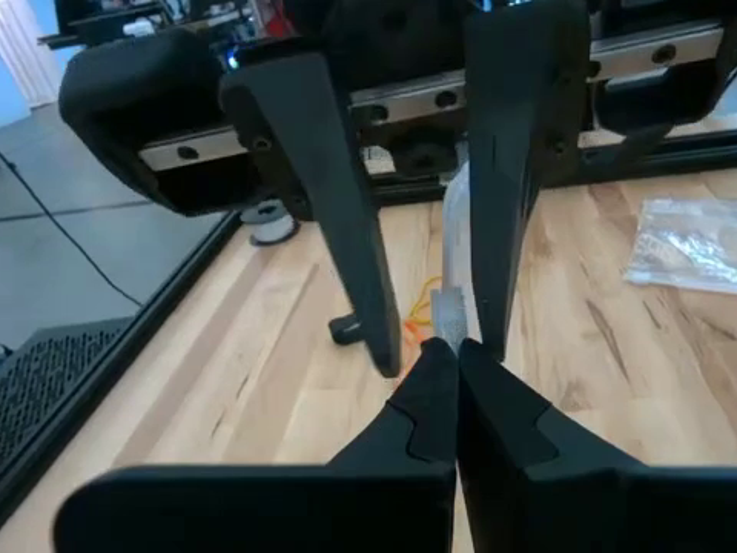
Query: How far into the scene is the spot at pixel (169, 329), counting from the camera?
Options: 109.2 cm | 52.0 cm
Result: 52.0 cm
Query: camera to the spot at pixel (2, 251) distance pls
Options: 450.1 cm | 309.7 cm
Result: 309.7 cm
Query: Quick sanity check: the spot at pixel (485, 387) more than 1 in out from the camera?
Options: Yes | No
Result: Yes
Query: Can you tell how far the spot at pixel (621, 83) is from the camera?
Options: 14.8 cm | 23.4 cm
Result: 14.8 cm
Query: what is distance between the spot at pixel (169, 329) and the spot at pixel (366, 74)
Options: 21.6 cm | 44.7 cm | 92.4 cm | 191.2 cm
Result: 44.7 cm
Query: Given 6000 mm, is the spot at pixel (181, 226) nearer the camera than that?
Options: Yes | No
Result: Yes
